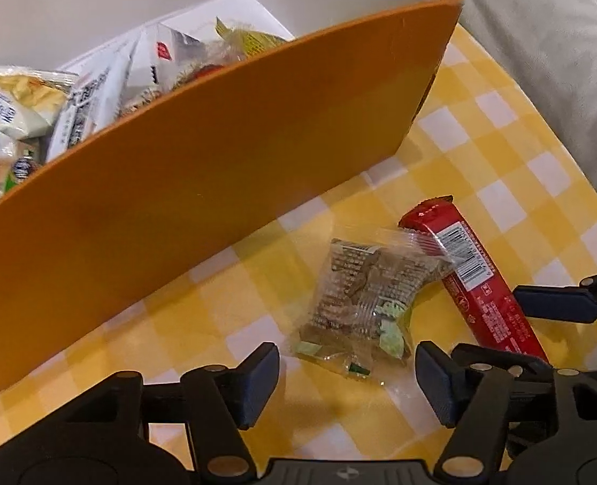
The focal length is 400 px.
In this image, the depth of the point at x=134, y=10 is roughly 26 centimeters.
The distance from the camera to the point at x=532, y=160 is 24 centimeters.
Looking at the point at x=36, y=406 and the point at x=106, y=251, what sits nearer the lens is the point at x=106, y=251.
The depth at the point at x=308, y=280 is 21 centimeters.
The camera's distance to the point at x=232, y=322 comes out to 20 centimeters.
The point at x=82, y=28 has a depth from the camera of 24 centimeters.
